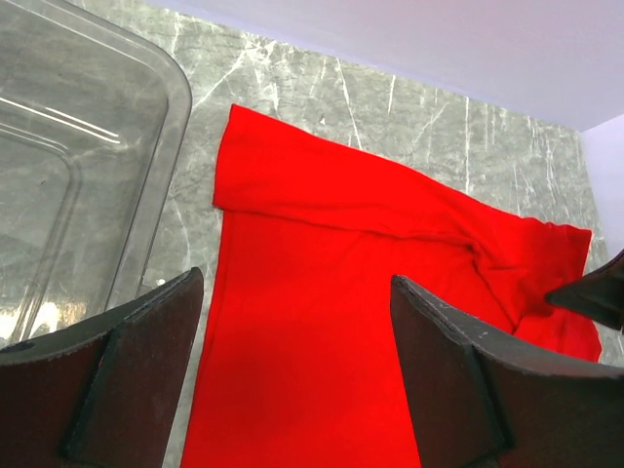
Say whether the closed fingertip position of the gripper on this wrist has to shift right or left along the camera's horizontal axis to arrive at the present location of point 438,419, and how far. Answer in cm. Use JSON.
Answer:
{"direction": "right", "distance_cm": 3.8}

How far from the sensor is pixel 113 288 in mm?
278

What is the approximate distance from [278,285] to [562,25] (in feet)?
1.550

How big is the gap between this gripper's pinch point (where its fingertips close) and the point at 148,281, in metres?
0.209

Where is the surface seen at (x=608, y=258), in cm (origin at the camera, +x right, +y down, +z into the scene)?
(55.1, 4.1, 69.6)

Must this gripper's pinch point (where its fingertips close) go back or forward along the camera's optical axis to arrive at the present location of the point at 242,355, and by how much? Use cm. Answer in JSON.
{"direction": "forward", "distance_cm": 18.7}

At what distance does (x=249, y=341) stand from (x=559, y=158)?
66.3 centimetres

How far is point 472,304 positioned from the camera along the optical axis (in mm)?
484

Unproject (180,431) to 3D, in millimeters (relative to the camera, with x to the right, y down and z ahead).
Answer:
(-103, 155, 300)

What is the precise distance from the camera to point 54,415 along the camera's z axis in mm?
66

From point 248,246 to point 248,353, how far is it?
0.319ft

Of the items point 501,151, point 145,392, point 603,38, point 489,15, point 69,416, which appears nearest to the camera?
point 69,416

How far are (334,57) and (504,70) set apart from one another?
0.263 metres

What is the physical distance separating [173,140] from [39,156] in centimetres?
10.1

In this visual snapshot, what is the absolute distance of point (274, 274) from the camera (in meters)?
0.367

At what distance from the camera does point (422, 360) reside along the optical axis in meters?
0.108

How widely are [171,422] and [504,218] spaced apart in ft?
1.792

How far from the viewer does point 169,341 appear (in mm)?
116

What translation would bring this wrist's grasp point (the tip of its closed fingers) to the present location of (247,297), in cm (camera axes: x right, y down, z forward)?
(-5.2, 3.8, 20.0)

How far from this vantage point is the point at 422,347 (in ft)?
0.354

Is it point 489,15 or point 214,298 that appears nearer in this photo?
point 214,298

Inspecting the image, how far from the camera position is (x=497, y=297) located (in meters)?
0.503

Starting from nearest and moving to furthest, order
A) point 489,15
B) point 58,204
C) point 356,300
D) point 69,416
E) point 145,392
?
point 69,416, point 145,392, point 58,204, point 356,300, point 489,15

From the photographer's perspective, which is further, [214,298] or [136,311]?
[214,298]

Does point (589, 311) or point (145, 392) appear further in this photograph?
point (589, 311)

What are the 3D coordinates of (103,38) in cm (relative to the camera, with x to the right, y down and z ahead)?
(-14.1, -13.5, 25.7)

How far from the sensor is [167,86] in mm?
270
